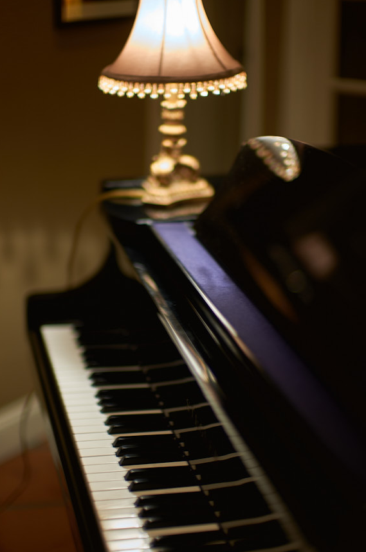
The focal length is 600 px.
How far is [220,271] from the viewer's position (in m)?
1.20

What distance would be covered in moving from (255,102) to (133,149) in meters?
0.62

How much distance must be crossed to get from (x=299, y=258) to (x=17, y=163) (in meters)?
1.35

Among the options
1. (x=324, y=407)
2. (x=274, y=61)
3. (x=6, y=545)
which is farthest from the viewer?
(x=274, y=61)

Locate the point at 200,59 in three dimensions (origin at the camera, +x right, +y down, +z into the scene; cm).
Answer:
(4, -50, 139)

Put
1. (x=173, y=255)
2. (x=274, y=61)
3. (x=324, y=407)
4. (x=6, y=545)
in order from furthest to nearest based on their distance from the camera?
(x=274, y=61), (x=6, y=545), (x=173, y=255), (x=324, y=407)

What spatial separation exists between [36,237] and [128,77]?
955 mm

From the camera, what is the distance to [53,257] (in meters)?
2.24

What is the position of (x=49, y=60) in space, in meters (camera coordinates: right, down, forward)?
(-0.45, -0.72, 2.02)

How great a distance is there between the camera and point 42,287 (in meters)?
2.23

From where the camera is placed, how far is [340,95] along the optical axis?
278 centimetres

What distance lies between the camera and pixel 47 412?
1.40 meters

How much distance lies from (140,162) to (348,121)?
3.41 ft

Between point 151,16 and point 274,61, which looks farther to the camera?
point 274,61

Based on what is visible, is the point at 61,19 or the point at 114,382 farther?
the point at 61,19

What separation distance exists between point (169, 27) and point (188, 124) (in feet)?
4.27

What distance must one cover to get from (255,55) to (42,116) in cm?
100

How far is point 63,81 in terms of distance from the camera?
6.82 ft

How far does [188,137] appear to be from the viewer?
2.69m

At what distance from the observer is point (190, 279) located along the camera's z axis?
116 cm

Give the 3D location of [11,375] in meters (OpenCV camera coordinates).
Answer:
(-0.64, 0.37, 2.23)

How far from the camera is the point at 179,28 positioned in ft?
4.52

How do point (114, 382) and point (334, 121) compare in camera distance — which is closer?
point (114, 382)
